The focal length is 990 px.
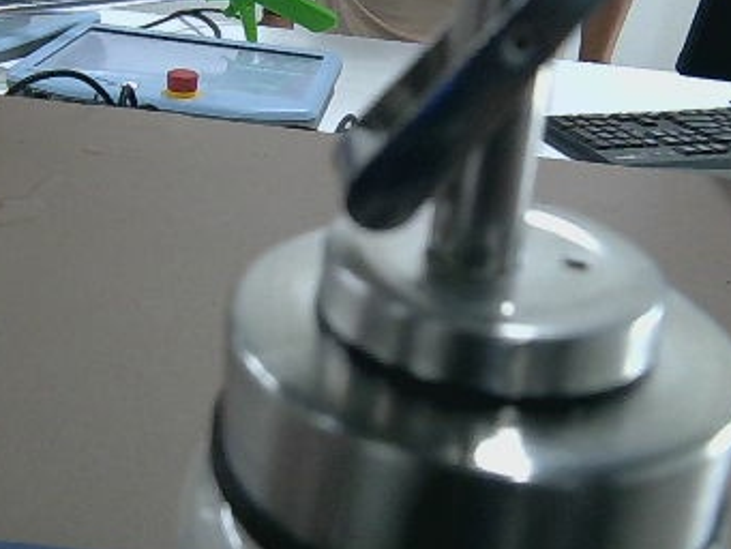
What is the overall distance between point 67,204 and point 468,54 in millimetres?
443

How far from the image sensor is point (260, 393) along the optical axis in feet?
0.289

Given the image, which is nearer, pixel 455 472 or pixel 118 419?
pixel 455 472

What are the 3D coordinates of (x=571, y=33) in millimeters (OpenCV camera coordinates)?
(17, -20, 83)

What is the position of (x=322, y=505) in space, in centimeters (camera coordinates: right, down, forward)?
(-0.4, 2.0, 8.5)

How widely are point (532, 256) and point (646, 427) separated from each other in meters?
0.020

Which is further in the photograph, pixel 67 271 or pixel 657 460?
pixel 67 271

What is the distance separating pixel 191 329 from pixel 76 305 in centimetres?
5.1

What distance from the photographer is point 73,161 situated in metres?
0.547

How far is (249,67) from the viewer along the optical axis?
3.343 feet

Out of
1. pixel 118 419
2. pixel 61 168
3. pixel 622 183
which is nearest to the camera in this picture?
pixel 118 419

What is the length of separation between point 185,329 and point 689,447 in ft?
1.101

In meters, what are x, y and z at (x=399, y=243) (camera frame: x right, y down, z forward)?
(0.003, -0.003, 0.096)

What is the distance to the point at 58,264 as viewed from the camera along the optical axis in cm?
44.1

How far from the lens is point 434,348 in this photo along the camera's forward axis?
8.5 cm

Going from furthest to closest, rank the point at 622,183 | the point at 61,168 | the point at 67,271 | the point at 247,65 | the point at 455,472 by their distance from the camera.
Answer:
the point at 247,65 → the point at 622,183 → the point at 61,168 → the point at 67,271 → the point at 455,472

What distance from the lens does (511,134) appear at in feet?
0.290

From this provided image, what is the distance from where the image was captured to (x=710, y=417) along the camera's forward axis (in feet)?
0.298

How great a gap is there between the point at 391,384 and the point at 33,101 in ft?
1.952

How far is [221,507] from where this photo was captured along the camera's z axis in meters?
0.096

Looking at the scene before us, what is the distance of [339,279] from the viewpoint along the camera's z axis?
9.2 cm

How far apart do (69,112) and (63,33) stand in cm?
48.3

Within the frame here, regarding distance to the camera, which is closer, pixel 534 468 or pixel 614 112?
pixel 534 468
